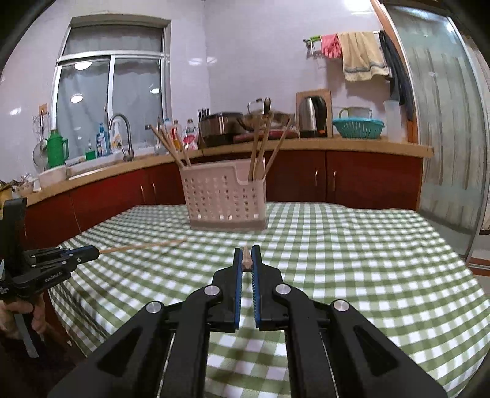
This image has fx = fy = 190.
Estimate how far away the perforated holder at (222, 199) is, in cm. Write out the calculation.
Real size ≈ 14.6 cm
Edge pixels: (221, 161), (227, 229)
Size in pixels = √((227 − 221)² + (229 − 161)²) = 68 px
Distance from the camera = focal length × real size ÷ size in pixels = 190 × 14.6 ÷ 68 = 40.8 cm
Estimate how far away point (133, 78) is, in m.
1.222
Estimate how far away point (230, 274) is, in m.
0.092
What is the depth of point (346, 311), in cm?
5.9
